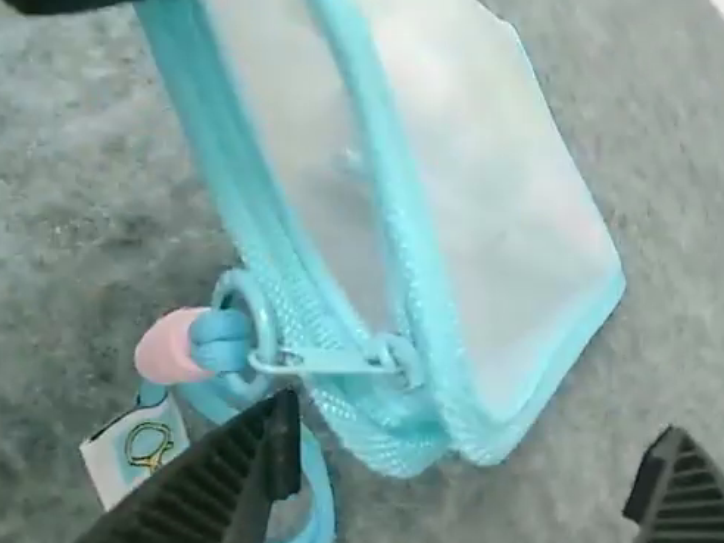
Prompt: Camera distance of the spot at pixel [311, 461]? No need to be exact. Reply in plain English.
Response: From the lens, the spot at pixel [311, 461] is about 8 in away.

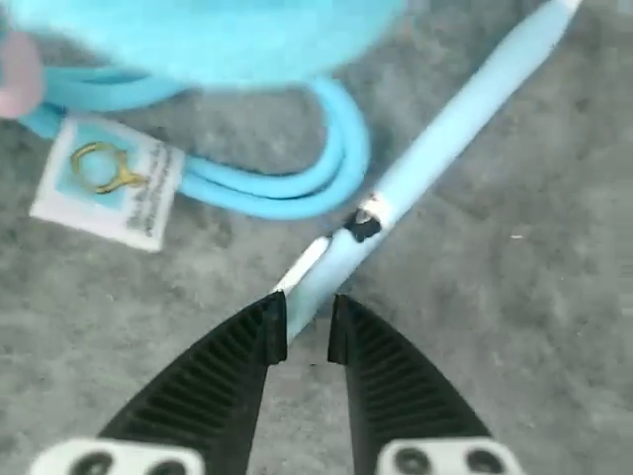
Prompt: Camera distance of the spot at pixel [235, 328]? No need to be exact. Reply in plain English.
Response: From the lens, the spot at pixel [235, 328] is about 4 in away.

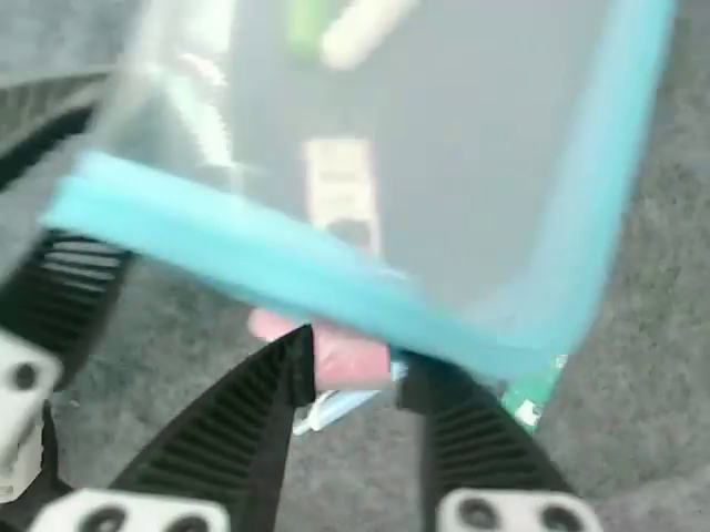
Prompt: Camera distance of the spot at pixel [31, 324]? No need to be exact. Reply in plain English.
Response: From the lens, the spot at pixel [31, 324] is about 4 in away.

